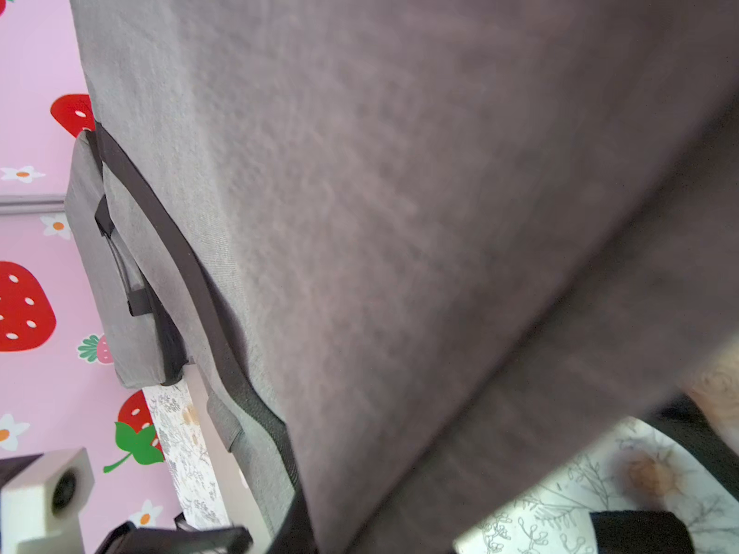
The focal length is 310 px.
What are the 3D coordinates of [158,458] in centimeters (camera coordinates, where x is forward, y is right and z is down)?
(72.1, -50.1, 40.1)

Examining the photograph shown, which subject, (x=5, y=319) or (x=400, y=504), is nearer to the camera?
(x=400, y=504)

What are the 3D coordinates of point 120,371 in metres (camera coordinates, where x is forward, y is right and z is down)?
(0.619, -0.512, 0.180)

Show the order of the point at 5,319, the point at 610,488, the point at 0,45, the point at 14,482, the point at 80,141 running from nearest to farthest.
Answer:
1. the point at 14,482
2. the point at 610,488
3. the point at 0,45
4. the point at 80,141
5. the point at 5,319

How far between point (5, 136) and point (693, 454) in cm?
87.3

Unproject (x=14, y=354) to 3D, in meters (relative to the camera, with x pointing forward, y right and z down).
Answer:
(0.587, -0.703, 0.143)

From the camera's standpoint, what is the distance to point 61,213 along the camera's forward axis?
2.274 ft

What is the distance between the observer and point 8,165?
1.781 ft

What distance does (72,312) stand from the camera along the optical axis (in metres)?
0.67

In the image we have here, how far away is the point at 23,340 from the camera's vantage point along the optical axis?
601mm

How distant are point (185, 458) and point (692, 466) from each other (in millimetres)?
711

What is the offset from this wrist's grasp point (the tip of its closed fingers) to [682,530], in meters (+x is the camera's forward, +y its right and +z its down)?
(0.062, 0.154, 0.065)

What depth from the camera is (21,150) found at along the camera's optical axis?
51.9cm

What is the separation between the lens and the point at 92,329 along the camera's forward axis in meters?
0.69

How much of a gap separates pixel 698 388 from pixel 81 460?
1.040ft

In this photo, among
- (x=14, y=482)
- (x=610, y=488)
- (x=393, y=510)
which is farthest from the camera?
(x=610, y=488)

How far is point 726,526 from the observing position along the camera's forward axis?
0.15 m

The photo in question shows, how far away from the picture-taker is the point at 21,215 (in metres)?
0.64

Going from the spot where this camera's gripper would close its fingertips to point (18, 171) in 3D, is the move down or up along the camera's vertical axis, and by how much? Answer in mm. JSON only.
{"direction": "up", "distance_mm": 236}

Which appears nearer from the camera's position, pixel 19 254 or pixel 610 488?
pixel 610 488

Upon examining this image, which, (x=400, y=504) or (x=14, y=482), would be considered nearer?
(x=400, y=504)

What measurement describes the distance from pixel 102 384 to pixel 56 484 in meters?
0.69

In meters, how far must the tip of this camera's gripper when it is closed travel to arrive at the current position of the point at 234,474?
0.48

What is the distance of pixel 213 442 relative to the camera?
0.48m

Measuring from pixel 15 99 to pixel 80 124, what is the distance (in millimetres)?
86

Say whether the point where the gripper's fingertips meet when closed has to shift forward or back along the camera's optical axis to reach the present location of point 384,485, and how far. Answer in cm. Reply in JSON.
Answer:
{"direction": "back", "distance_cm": 2.0}

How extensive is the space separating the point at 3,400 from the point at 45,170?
16.52 inches
